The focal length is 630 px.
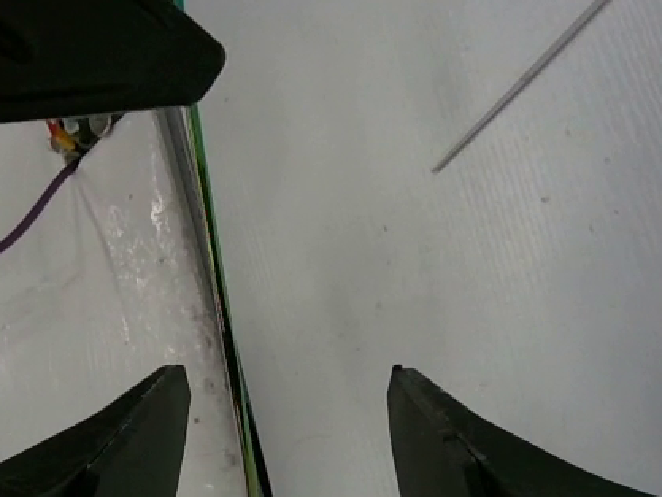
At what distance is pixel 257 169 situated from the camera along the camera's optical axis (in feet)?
1.116

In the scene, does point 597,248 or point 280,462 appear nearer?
point 597,248

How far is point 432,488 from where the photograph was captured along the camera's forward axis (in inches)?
4.08

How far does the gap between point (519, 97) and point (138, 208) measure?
10.33 inches

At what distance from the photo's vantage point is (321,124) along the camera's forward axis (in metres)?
0.310

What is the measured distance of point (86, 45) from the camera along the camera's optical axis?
10.4 centimetres

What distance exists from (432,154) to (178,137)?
0.186 m

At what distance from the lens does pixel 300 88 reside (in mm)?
318

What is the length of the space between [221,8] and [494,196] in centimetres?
19.9

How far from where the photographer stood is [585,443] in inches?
9.07

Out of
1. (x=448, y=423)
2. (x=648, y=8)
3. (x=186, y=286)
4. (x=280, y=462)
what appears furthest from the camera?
(x=186, y=286)

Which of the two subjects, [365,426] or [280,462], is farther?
[280,462]

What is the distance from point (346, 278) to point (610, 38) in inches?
5.70

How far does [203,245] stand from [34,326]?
256mm

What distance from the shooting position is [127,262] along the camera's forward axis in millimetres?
425

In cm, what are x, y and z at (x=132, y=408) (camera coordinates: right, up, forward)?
(-3.5, -2.9, 10.8)

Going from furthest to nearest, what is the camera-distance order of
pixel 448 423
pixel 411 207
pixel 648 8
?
pixel 411 207 → pixel 648 8 → pixel 448 423

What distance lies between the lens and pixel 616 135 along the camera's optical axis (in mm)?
223

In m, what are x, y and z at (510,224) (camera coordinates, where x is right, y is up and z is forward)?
(0.069, 0.009, 0.248)

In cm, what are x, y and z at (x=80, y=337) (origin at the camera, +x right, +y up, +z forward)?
(-19.9, -7.0, 47.8)

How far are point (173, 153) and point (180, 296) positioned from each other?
0.090 m

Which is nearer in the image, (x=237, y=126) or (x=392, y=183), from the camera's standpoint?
(x=392, y=183)

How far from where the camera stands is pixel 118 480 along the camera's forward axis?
8.9 cm
